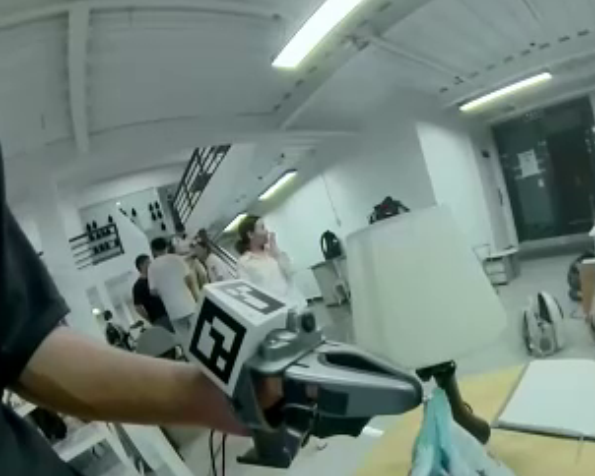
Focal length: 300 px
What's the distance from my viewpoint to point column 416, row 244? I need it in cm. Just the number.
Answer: 31.6
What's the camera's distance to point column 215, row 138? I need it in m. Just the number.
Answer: 3.549
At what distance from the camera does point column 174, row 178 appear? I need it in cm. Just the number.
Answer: 834.8
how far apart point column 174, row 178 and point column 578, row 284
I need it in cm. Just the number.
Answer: 879.3
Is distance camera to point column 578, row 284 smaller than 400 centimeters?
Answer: yes
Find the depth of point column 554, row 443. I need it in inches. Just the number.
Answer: 9.3
